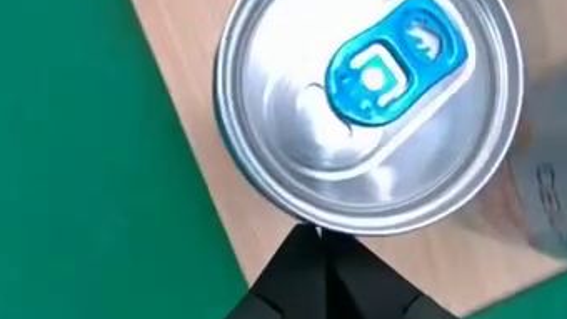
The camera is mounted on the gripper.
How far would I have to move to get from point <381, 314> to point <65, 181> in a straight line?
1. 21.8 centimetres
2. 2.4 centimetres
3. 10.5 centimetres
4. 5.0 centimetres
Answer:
1. 21.8 centimetres
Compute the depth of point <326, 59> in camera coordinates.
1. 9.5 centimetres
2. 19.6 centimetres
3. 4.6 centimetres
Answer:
1. 9.5 centimetres
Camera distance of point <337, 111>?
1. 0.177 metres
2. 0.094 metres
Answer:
2. 0.094 metres
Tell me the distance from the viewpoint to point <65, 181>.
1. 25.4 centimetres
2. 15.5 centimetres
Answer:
1. 25.4 centimetres
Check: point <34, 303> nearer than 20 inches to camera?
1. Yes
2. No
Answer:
1. Yes
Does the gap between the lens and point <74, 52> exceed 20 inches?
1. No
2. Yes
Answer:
1. No
